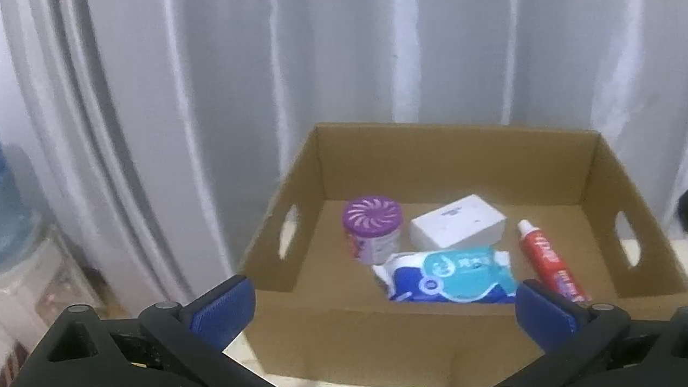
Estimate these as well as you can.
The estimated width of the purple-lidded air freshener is 6.3 centimetres.
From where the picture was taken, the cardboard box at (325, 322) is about 30.6 centimetres away.
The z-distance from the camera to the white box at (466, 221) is 47.4 centimetres.
